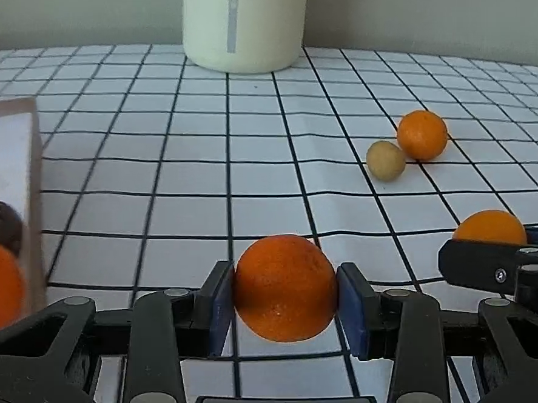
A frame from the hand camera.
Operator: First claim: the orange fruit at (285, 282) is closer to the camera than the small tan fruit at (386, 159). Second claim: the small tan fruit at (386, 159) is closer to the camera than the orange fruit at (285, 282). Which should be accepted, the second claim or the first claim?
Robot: the first claim
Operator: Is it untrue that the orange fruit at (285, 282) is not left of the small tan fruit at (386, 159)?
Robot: yes
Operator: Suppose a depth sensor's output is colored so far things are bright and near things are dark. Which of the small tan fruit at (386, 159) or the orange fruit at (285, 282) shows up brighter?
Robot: the small tan fruit
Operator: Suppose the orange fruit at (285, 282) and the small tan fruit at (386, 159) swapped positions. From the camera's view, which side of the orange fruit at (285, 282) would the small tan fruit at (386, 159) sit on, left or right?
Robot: left
